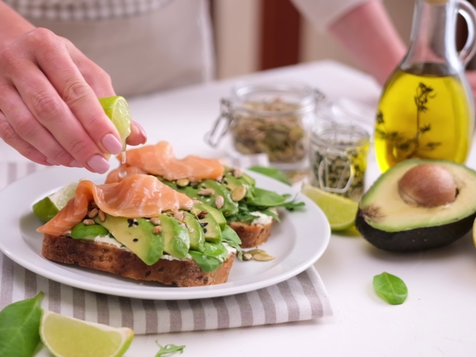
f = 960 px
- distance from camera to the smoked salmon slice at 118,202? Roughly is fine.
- 65 cm
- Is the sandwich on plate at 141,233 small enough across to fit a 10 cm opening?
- yes
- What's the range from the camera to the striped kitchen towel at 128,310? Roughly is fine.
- 61 cm
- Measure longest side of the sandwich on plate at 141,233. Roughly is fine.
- 13 cm
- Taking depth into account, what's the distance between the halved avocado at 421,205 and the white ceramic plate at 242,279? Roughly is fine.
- 15 cm
